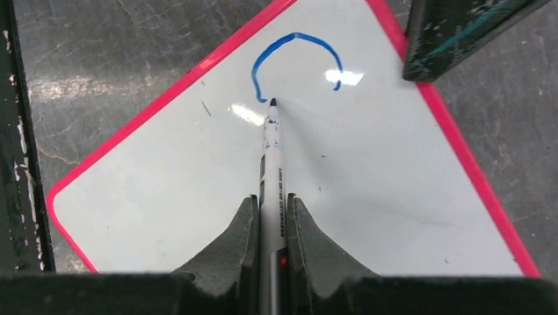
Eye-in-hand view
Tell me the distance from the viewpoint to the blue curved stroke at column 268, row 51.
roughly 17.3 centimeters
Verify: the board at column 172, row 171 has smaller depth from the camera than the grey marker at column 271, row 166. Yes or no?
no
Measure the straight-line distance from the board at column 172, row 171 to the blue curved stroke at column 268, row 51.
roughly 9.1 centimeters
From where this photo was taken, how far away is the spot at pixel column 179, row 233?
roughly 23.2 centimeters
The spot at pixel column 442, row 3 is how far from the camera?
roughly 13.3 centimeters
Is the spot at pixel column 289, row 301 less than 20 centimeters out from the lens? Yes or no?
yes
